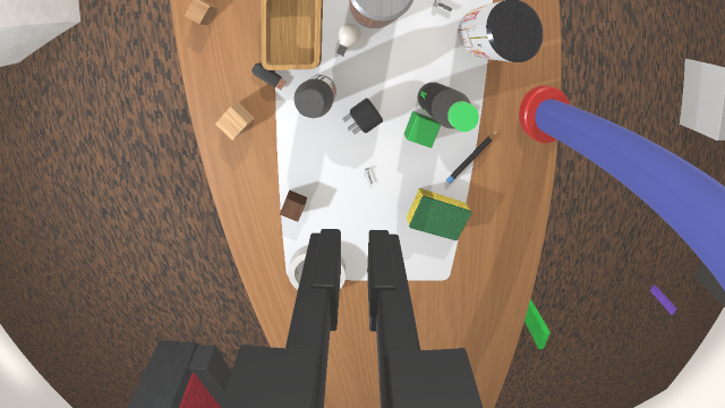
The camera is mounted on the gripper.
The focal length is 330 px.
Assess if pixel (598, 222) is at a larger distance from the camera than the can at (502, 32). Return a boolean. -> True
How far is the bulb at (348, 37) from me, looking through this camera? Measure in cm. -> 37.8 centimetres.
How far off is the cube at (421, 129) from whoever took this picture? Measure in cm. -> 42.6 centimetres.
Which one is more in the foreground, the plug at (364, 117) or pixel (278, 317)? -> The plug at (364, 117).
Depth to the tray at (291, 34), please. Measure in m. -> 0.394 metres.
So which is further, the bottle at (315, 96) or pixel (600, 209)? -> Pixel (600, 209).
